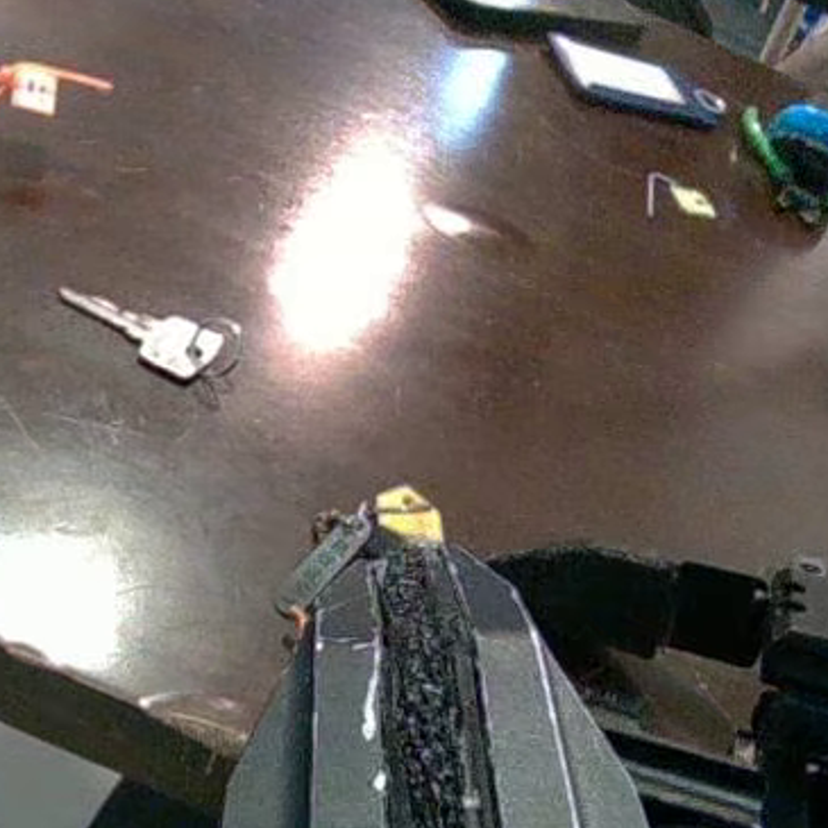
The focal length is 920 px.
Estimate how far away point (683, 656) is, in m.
0.269
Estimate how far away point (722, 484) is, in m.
0.331
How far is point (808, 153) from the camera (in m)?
0.533
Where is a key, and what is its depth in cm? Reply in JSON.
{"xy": [175, 345], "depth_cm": 28.8}
